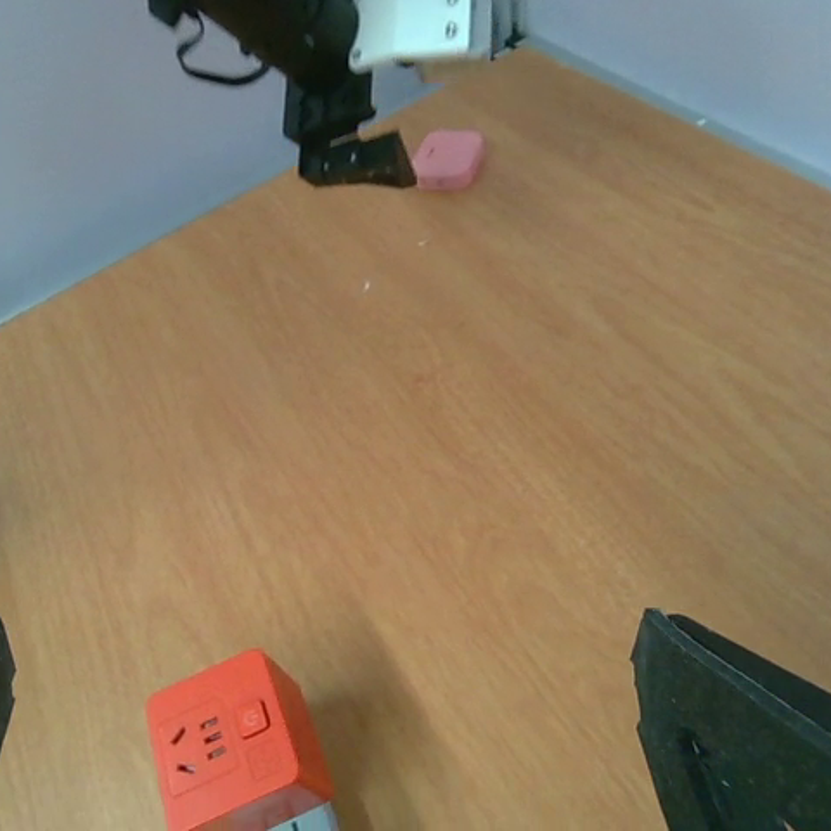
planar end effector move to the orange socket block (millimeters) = left: 32; down: 180
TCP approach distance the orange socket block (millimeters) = 115
